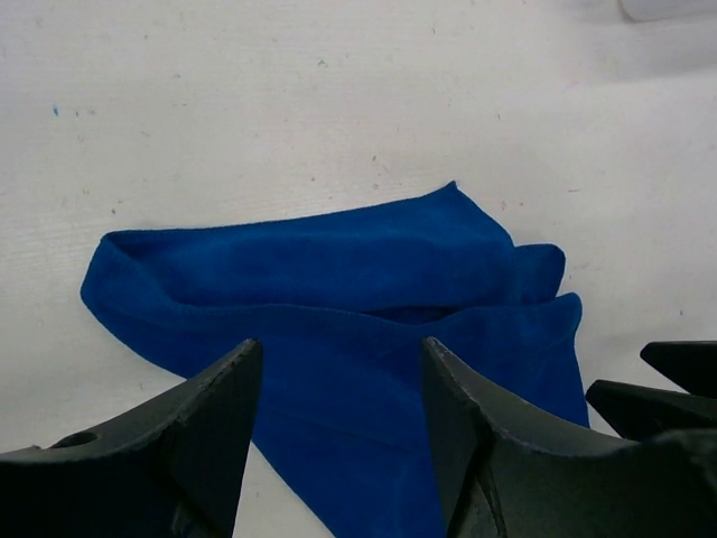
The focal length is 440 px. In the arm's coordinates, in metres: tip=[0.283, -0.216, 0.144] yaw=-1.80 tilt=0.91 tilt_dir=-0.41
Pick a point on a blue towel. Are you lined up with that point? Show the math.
Blue towel: at (340, 291)
Spot straight below the gripper: (304, 322)
Gap right in the image ≈ 0.020 m
Gap up in the image ≈ 0.018 m
Image right, in the arm's axes = (cos(yaw), sin(yaw)) = (cos(-1.80), sin(-1.80)) = (-0.227, -0.974)
Image up, in the arm's axes = (-sin(yaw), cos(yaw)) = (0.974, -0.227)
Move = gap right × image right + gap up × image up = 0.020 × (-0.227, -0.974) + 0.018 × (0.974, -0.227) = (0.013, -0.024) m
Goal = tip + move = (0.283, -0.216) + (0.013, -0.024) = (0.296, -0.240) m
Distance to move = √(0.013² + (-0.024)²) = 0.027 m
Lined up (within 0.02 m)? 0.027 ≥ 0.02, so no
